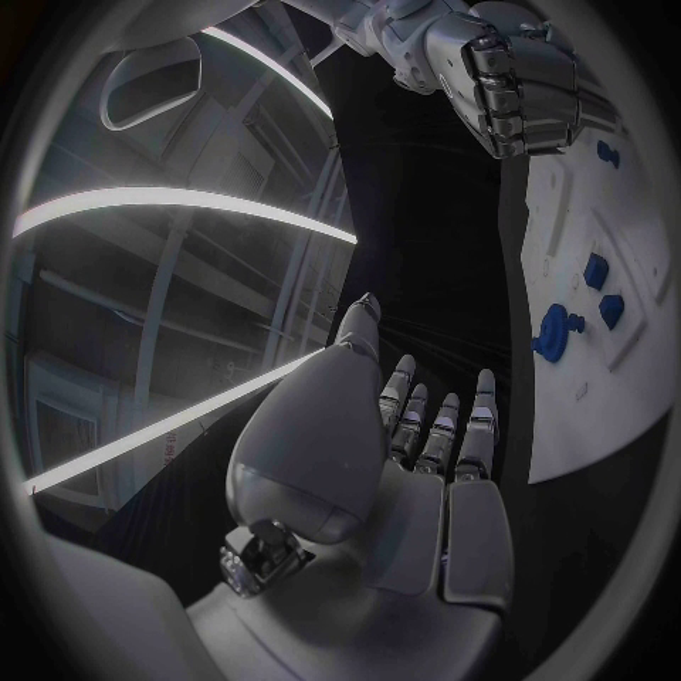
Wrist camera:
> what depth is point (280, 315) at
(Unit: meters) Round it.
2.6
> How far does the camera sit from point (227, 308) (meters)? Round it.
2.2
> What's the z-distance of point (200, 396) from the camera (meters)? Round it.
2.1
